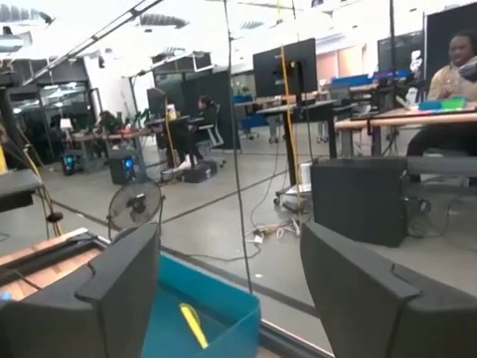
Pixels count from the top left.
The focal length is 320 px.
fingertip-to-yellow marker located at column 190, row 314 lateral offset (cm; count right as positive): -2.7
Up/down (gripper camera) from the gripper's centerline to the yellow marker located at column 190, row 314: down
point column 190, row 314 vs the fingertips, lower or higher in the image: lower
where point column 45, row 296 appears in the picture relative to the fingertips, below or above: below
